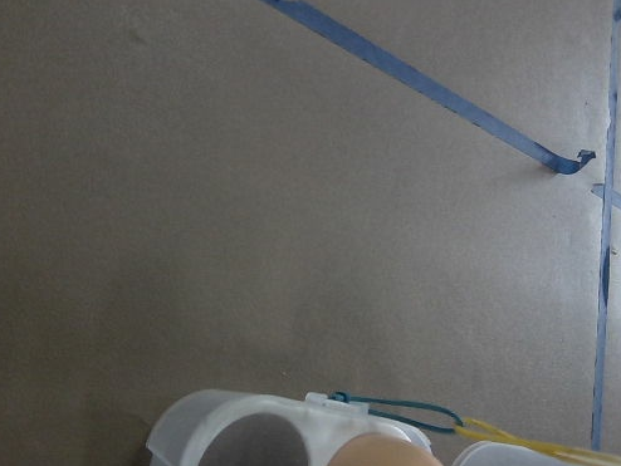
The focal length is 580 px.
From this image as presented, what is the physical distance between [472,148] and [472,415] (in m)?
0.136

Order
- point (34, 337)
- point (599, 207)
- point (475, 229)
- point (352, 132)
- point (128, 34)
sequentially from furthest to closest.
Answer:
point (599, 207), point (475, 229), point (352, 132), point (128, 34), point (34, 337)

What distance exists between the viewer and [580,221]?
36.4cm

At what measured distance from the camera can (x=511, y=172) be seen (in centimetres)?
32.3

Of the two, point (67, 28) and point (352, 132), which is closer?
point (67, 28)

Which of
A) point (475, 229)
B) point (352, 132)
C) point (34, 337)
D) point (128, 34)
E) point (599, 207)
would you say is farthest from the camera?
point (599, 207)

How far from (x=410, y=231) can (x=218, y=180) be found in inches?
3.93

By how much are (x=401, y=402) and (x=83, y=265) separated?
5.82 inches

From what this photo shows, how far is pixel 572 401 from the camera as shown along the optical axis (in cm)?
34.0

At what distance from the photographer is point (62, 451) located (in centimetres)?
17.2

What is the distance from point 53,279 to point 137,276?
0.025 m

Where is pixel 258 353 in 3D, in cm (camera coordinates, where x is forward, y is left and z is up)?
(21.5, 1.9, -4.5)

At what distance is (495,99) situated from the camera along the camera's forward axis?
0.322 m

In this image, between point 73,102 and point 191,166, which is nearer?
point 73,102

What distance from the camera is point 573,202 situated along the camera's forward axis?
1.186ft

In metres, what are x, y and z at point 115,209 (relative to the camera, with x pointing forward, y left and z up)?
(0.190, 0.062, 0.008)

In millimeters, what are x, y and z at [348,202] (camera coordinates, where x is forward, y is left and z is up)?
(250, -16, 13)

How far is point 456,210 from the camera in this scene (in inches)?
11.52

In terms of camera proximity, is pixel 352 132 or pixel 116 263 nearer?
pixel 116 263

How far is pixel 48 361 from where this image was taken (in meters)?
0.173

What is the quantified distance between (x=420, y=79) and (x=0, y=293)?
0.671 feet

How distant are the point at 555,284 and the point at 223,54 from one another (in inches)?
9.21

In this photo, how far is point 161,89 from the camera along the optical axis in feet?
0.670
